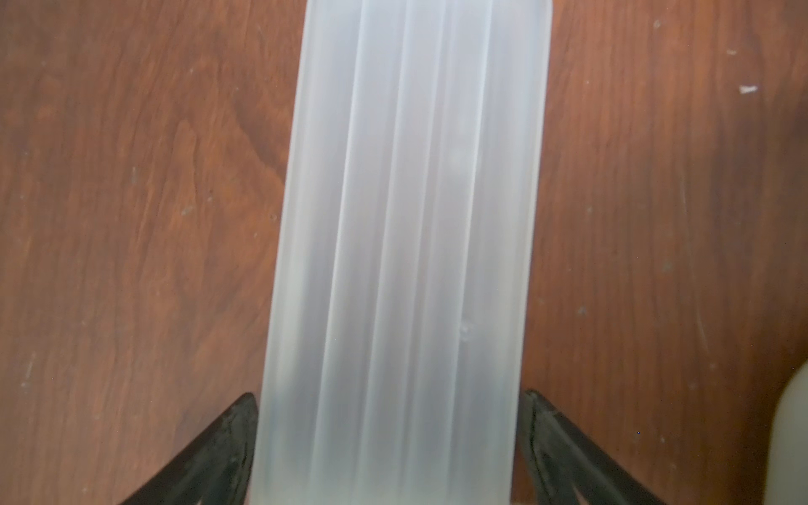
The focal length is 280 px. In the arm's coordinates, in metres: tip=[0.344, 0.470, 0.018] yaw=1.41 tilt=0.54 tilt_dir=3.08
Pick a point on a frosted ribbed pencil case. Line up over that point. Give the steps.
Frosted ribbed pencil case: at (388, 416)
Spot straight below the gripper: (391, 408)
Error right in the image ≈ -0.002 m
Error up in the image ≈ -0.002 m
Image right, in the arm's axes = (cos(yaw), sin(yaw)) = (cos(1.41), sin(1.41)) = (0.160, 0.987)
Image up, in the arm's axes = (-sin(yaw), cos(yaw)) = (-0.987, 0.160)
Move = error right · image right + error up · image up = -0.002 · (0.160, 0.987) + (-0.002) · (-0.987, 0.160) = (0.002, -0.002) m
Goal = tip + move = (0.344, 0.470) + (0.002, -0.002) = (0.346, 0.468) m
Length of the move = √(0.002² + (-0.002)²) = 0.003 m
Already lined up (within 0.02 m)? 0.003 < 0.02, so yes
